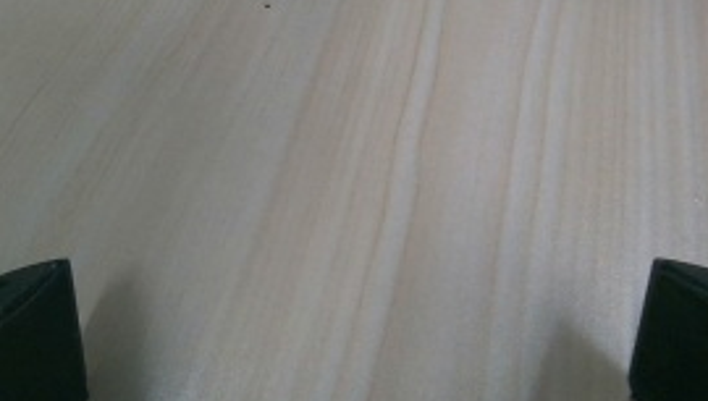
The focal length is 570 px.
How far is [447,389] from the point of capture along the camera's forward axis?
97 millimetres

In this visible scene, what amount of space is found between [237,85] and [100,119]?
30 mm

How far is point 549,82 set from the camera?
0.136 metres

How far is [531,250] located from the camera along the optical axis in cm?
11.2

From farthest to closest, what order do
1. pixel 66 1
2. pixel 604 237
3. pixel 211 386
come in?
pixel 66 1, pixel 604 237, pixel 211 386

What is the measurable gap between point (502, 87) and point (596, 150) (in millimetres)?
24

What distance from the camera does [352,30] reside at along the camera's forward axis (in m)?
0.139

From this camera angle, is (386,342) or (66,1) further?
(66,1)

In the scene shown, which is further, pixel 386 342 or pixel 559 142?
pixel 559 142

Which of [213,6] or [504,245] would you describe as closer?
[504,245]

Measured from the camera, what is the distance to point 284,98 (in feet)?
0.416

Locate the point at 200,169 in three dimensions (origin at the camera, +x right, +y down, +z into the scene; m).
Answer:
(-0.032, -0.006, 0.115)

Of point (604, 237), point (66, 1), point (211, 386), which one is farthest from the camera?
point (66, 1)

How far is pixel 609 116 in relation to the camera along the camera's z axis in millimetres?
132

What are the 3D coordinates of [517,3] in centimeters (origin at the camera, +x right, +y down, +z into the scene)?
(4.0, -4.8, 14.8)

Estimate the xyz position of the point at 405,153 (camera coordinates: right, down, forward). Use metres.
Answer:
(0.010, -0.010, 0.122)

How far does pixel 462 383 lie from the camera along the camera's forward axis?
0.098 meters

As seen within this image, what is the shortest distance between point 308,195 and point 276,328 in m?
0.029

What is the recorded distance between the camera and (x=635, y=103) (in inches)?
5.30

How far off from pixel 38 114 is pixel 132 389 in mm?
65

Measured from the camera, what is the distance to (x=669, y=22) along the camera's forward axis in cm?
14.9

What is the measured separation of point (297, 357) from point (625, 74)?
3.93 inches
